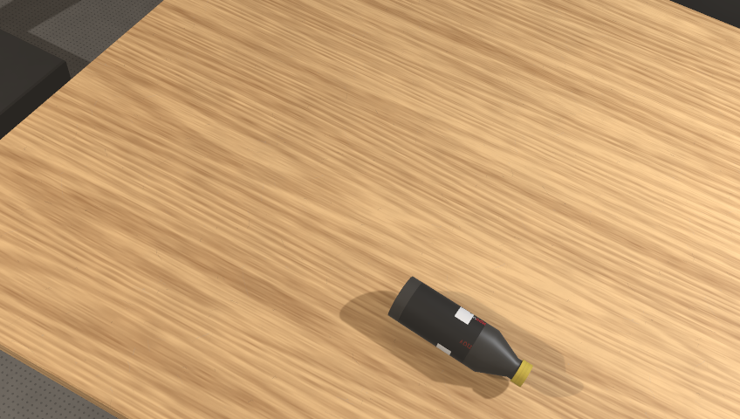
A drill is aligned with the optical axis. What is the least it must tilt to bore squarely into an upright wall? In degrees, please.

54

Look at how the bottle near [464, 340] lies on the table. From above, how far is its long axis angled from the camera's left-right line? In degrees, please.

33

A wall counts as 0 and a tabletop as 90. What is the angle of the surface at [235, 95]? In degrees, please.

90

